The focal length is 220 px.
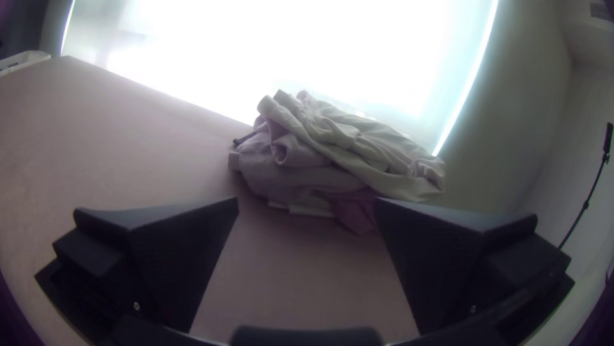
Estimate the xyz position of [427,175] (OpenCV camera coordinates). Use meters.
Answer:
(0.190, 0.045, 0.311)

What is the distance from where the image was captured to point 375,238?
0.332m

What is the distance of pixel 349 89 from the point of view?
25.61 inches

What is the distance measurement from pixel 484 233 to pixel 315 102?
0.405 m

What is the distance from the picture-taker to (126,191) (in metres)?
0.197

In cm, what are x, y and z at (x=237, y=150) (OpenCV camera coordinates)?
(-11.4, 0.6, 34.6)

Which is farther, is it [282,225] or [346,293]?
[282,225]

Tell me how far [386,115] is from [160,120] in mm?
639

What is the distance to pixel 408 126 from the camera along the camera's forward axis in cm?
69.8

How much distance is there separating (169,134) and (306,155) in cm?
26.4

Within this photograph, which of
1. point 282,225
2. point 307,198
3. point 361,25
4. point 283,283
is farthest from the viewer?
point 361,25

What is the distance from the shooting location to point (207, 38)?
1.881 ft

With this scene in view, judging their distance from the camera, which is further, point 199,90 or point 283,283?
point 199,90

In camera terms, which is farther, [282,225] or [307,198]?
[307,198]

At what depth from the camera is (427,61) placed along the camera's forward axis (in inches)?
24.18

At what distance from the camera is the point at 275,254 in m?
0.231

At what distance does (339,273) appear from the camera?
9.36 inches

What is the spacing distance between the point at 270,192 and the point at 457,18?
821 millimetres

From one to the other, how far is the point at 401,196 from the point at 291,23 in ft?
1.788

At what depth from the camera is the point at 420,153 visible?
1.207ft

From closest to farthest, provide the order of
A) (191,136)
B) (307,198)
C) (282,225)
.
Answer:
(282,225), (307,198), (191,136)

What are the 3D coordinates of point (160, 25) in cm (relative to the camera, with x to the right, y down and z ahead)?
(-49.9, -41.3, 53.7)

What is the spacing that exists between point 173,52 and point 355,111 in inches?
24.90
